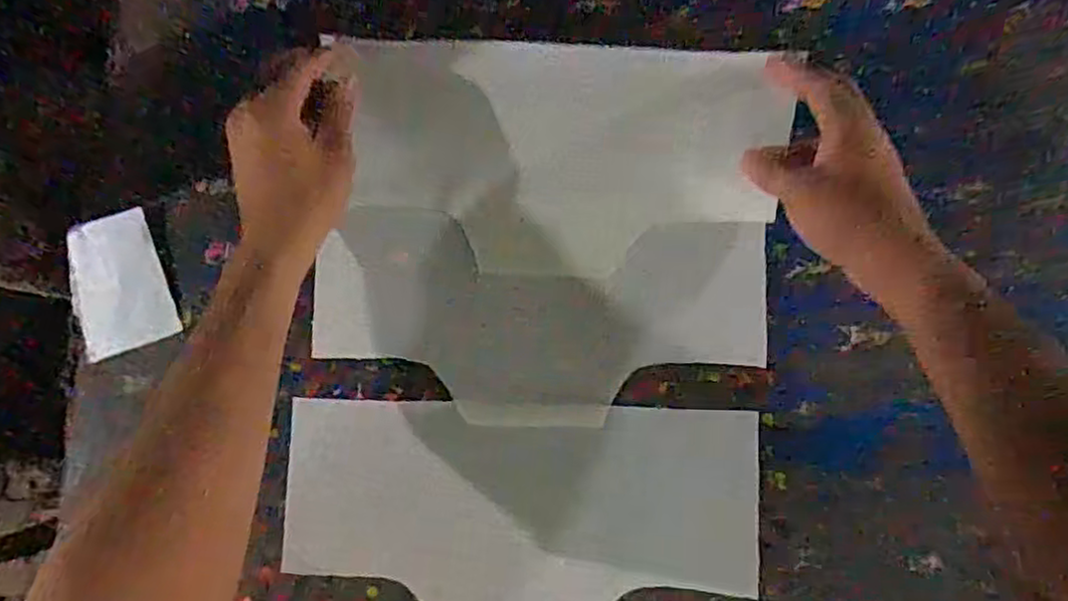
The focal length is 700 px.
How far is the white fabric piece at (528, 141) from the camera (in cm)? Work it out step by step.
Opposite edges: (354, 129), (788, 141)
Physical size ≈ 30.9 cm
Apparent size = √((788 − 354)² + (141 − 129)²) = 434 px
Distance from the camera = focal length × physical size / apparent size = 700 × 30.9 / 434 = 49.8 cm
